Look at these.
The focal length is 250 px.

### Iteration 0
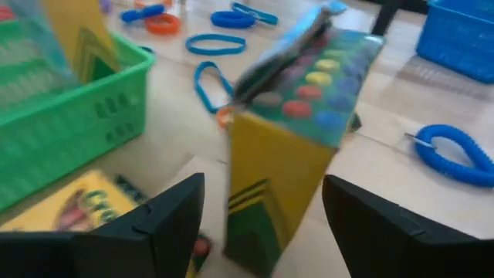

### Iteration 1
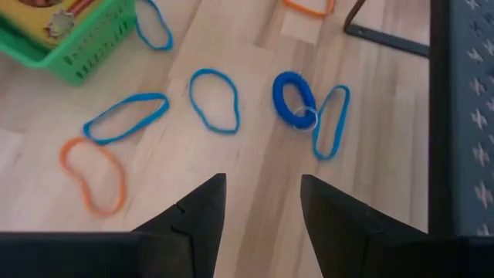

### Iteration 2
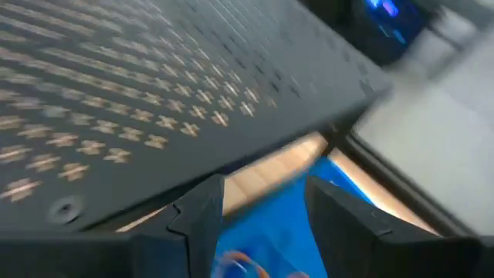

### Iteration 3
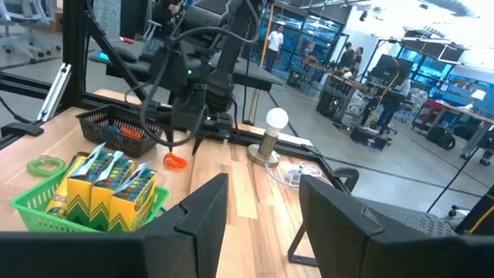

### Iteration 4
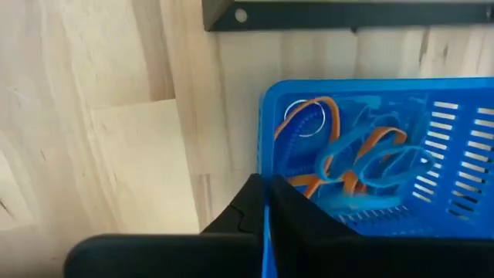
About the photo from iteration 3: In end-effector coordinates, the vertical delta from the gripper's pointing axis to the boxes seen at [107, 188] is 4 in down.
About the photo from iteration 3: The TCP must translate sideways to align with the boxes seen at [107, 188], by 7 in to the left.
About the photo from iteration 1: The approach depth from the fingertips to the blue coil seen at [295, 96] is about 6 in.
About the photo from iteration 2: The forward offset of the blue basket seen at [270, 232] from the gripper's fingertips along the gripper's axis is 3 in.
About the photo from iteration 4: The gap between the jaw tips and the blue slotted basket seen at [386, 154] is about 4 in.
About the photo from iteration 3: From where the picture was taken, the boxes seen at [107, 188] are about 11 in away.
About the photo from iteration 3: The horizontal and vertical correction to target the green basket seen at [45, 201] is 11 in to the left and 5 in down.
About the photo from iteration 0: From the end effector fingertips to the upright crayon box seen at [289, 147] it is 2 in.
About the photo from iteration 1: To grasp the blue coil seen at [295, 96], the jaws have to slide right.
